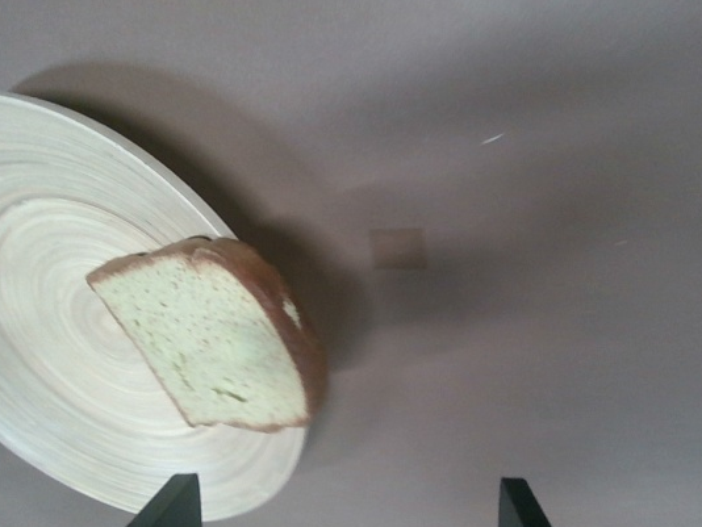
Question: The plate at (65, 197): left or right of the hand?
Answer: Left

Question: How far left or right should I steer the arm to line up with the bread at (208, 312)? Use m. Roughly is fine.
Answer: Left 0.07 meters

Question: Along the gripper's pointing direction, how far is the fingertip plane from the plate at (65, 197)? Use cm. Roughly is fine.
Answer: Approximately 14 centimeters

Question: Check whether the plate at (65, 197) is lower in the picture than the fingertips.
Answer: No

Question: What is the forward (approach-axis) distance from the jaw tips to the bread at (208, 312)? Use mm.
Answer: Approximately 86 millimeters

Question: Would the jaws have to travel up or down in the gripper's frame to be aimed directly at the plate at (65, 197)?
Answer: Up

